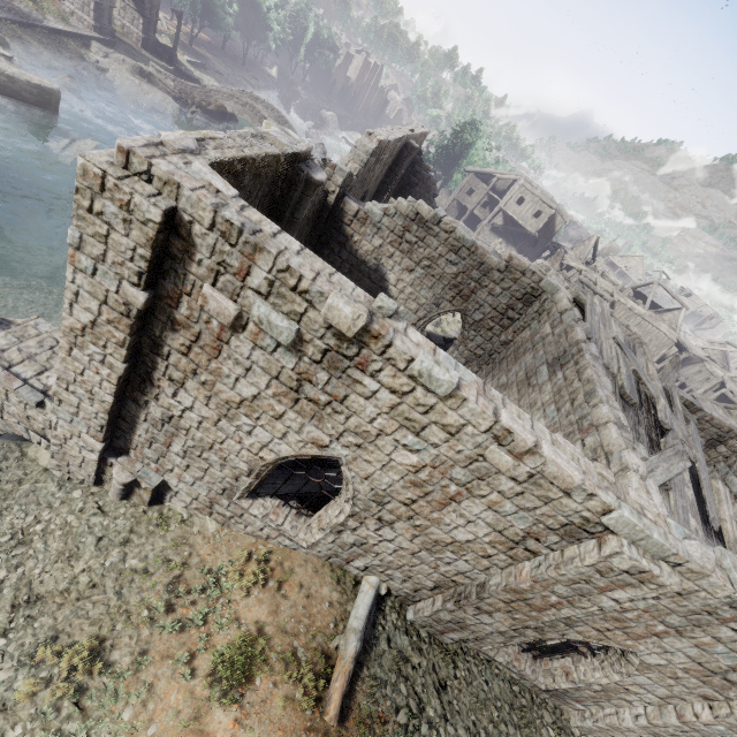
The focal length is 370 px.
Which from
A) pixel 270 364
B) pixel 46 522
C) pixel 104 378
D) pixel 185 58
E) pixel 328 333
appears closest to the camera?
pixel 328 333

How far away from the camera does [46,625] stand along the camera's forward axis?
7.22m

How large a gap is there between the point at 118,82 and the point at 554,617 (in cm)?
4576

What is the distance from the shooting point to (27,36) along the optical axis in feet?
88.5

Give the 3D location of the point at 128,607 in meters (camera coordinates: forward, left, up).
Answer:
(7.73, 5.03, -5.01)

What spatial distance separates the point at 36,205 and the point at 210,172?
20.7m

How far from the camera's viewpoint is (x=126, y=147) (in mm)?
4887

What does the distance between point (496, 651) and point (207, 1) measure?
67.7 m

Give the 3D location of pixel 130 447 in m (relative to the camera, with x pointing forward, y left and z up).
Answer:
(8.74, 5.64, -1.87)

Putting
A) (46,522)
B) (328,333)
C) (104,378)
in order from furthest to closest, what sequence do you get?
(46,522) → (104,378) → (328,333)

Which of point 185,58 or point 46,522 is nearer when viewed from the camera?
point 46,522

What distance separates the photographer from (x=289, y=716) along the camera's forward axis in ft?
21.6

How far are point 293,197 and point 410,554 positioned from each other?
349 inches

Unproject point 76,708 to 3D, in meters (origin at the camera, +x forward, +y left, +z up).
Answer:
(6.35, 5.03, -5.87)

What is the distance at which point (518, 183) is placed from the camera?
39625 millimetres

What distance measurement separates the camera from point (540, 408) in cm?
1034

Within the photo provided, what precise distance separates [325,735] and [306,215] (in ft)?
43.9

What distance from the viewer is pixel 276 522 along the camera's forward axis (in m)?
8.70

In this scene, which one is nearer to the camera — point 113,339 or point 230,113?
point 113,339

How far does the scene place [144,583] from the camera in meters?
8.13

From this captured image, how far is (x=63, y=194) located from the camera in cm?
2059

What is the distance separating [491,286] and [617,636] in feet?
35.6

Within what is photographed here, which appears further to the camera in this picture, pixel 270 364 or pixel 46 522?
pixel 46 522
